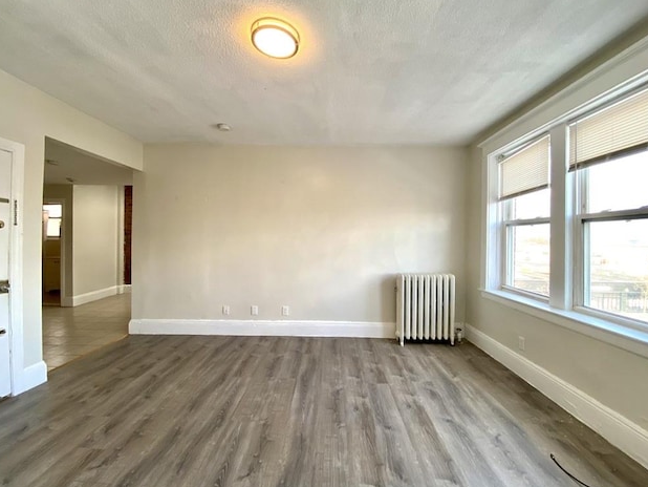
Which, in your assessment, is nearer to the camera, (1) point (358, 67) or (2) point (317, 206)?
(1) point (358, 67)

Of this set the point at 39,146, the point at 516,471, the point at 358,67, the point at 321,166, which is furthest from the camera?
the point at 321,166

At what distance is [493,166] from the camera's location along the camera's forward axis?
3282 mm

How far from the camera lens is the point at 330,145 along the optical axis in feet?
12.4

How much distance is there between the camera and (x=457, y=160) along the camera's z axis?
3.77m

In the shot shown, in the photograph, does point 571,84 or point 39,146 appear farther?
point 39,146

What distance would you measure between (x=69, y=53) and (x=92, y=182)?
4.39 m

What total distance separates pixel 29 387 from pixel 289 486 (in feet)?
8.24

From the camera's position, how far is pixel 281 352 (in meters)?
3.29

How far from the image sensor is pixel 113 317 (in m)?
4.80

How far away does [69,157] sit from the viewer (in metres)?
3.91

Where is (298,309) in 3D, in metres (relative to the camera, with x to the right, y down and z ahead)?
(-0.35, 0.89, 3.86)

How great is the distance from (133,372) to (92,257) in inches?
186

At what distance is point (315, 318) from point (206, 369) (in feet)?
4.87

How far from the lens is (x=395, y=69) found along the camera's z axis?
2039 millimetres

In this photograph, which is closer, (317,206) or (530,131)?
(530,131)

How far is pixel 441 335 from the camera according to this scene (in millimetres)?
3552

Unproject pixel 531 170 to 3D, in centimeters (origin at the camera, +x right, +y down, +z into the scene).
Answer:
(201, -71, 272)

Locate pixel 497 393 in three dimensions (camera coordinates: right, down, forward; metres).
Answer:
(1.47, 1.27, 2.40)

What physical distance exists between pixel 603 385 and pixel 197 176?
4.51 metres

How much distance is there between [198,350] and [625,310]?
3.86 meters

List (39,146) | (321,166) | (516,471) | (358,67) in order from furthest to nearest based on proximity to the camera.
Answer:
(321,166) → (39,146) → (358,67) → (516,471)

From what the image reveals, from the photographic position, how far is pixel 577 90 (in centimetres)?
205
